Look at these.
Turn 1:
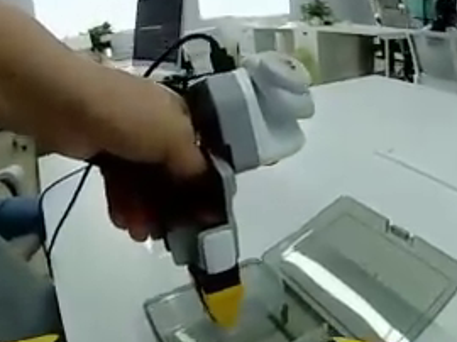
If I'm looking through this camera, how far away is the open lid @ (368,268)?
29.9 cm.

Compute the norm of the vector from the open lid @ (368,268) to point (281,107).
17.5 cm.

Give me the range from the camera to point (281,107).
22.2 cm.

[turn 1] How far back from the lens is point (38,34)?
15.9 cm.

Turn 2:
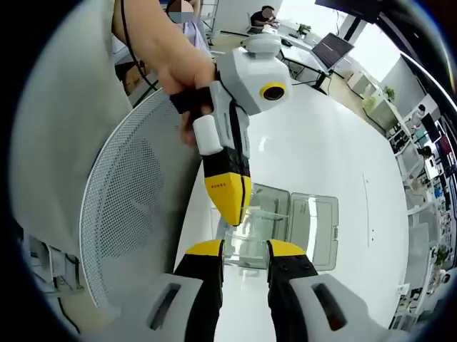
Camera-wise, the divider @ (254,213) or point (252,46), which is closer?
Point (252,46).

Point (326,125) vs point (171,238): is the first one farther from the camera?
Yes.

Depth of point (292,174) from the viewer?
37.7 cm.

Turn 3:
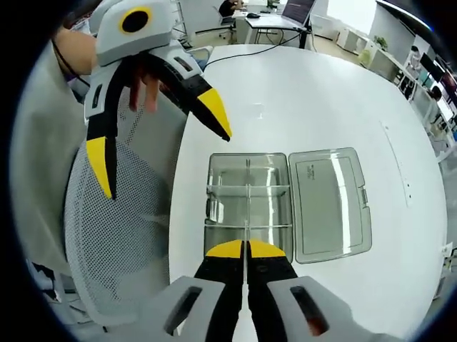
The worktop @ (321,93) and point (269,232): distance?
40.3 cm.

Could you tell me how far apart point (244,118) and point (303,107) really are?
15.4 cm.

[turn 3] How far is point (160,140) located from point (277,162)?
22.8 cm.

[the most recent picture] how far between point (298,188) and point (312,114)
21.4 cm.

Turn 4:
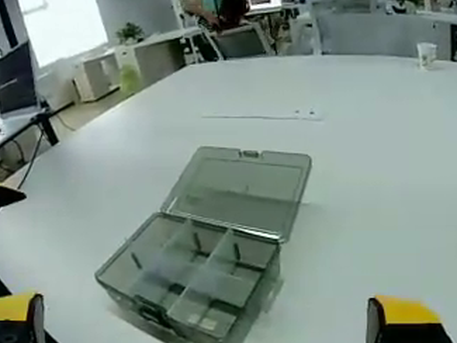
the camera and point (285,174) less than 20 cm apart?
No.

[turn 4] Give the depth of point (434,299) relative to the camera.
22.2 cm.

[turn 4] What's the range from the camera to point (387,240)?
30.4 cm.

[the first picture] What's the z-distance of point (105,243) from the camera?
45.1 cm.

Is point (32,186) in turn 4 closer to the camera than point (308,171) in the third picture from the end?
No.

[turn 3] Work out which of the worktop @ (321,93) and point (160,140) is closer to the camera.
Point (160,140).

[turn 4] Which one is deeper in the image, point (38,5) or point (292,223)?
Point (38,5).

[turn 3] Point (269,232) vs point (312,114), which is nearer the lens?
Point (269,232).

